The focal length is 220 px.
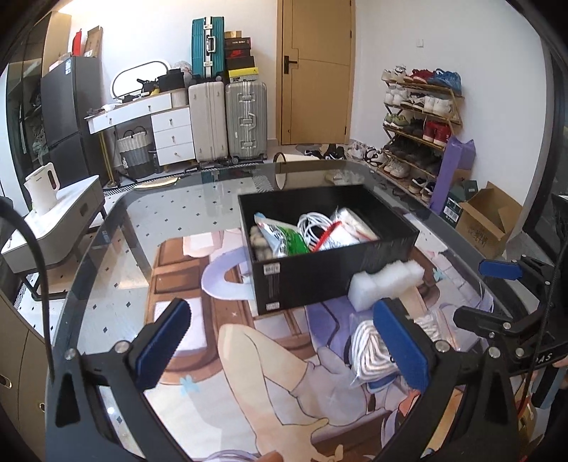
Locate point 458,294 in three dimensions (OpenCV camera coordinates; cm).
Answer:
(23.8, 7.9, 21.7)

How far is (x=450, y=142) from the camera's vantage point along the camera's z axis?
993mm

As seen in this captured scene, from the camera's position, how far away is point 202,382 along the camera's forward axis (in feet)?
0.48

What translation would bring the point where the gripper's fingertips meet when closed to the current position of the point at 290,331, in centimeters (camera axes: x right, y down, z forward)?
(0.7, 5.6, 6.5)

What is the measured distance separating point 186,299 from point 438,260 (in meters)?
0.35

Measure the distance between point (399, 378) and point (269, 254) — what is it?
187 mm

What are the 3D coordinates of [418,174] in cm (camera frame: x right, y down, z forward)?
(114.2, -52.2, 152.9)

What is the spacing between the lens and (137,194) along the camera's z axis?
45.8 cm

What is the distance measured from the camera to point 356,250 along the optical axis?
7.35 inches

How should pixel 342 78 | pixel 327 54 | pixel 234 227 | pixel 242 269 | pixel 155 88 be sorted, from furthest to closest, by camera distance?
pixel 342 78 > pixel 327 54 > pixel 155 88 > pixel 234 227 > pixel 242 269

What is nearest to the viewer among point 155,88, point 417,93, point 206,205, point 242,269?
point 242,269

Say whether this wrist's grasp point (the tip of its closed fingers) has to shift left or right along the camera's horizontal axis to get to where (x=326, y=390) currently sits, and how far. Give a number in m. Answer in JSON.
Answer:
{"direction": "right", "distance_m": 0.036}

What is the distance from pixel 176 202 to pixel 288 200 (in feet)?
0.90

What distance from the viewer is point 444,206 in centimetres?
115.9

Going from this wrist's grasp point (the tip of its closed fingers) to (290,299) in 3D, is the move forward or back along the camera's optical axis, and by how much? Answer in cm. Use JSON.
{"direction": "forward", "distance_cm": 7.4}

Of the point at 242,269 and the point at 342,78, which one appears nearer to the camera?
the point at 242,269

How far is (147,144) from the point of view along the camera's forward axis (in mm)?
1550

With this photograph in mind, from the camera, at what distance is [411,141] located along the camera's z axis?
4.895 ft

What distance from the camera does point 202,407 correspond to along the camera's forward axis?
12.9 centimetres

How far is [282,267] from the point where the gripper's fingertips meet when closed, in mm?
44

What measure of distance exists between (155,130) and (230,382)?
77.60 inches

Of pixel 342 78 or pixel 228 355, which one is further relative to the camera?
pixel 342 78

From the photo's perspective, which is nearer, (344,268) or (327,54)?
(344,268)

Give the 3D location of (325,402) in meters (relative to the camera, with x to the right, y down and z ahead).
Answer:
(0.035, 0.135, 0.138)

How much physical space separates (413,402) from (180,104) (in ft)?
6.74

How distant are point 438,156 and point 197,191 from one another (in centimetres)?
167.4

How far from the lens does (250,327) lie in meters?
0.20
